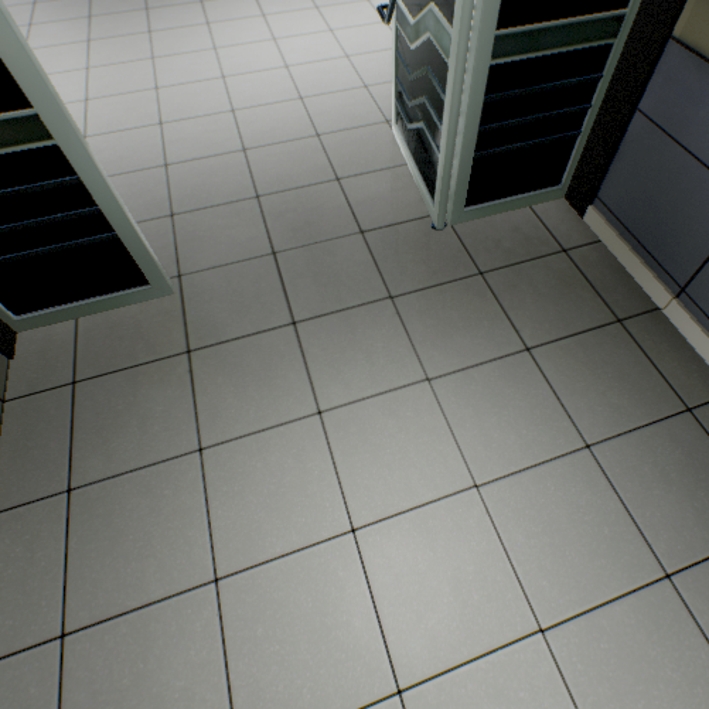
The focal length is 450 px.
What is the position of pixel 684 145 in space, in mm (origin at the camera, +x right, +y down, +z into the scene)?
(1388, -882, 1777)

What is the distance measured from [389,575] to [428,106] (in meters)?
2.12

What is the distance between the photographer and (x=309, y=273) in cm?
239

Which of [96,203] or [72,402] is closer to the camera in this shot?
[96,203]

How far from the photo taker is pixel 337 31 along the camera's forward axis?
3877 millimetres

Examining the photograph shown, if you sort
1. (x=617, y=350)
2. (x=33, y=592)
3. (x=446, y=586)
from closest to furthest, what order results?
(x=446, y=586) < (x=33, y=592) < (x=617, y=350)

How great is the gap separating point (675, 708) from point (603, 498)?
628 millimetres

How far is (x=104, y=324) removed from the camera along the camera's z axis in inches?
90.4

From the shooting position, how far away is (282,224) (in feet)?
8.56

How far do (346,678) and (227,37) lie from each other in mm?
4595

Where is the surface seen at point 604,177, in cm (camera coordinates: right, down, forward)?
(132, -93, 226)

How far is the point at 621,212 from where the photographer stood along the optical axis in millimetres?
2218

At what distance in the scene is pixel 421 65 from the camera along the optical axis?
2224mm

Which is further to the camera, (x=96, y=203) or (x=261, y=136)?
(x=261, y=136)

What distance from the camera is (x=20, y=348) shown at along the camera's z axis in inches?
88.6

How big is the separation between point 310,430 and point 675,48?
2.15m

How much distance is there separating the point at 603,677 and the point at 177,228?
2779 mm

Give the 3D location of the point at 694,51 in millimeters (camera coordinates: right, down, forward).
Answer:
(1273, -1135, 1568)

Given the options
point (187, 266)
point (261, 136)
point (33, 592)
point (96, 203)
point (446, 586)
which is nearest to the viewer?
point (446, 586)

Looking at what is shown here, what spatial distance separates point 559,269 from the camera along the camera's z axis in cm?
231

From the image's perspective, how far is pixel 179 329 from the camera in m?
2.25

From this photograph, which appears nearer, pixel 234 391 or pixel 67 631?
pixel 67 631

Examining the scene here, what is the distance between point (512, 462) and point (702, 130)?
5.01 feet
